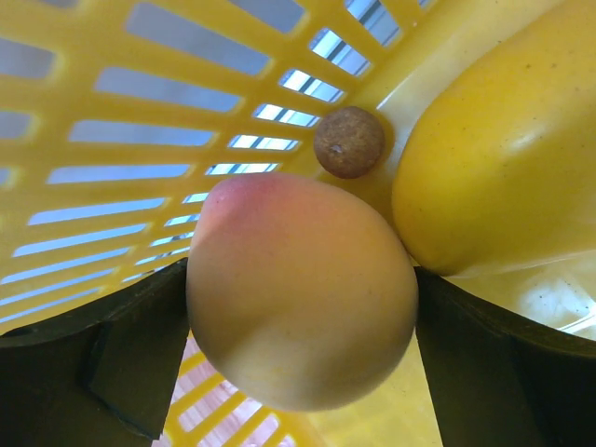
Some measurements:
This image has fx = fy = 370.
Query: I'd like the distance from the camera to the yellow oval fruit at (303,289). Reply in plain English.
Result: Approximately 103 millimetres.
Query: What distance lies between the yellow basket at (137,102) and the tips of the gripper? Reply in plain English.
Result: My estimate: 91 millimetres.
